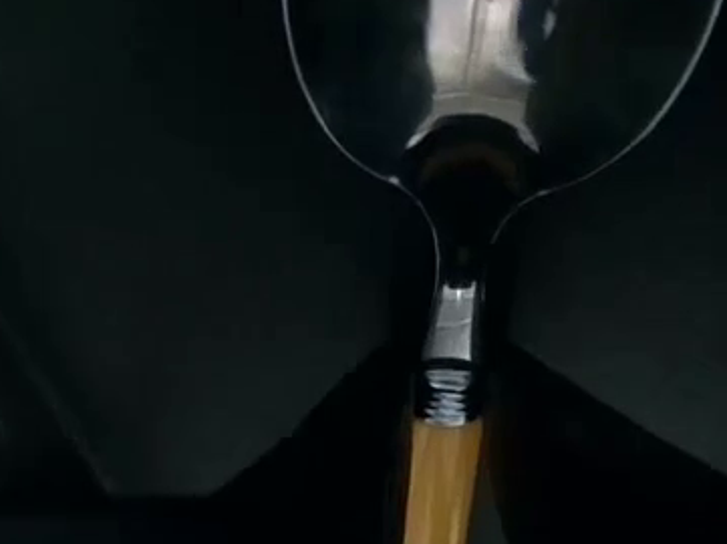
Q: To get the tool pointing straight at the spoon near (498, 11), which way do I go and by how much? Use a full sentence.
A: 0.2 cm to the right and 5.7 cm up should do it.
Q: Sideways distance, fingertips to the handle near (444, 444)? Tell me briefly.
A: About 0.2 cm to the left.
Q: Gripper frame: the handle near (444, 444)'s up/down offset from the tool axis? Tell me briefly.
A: 0.7 cm down in the wrist view.
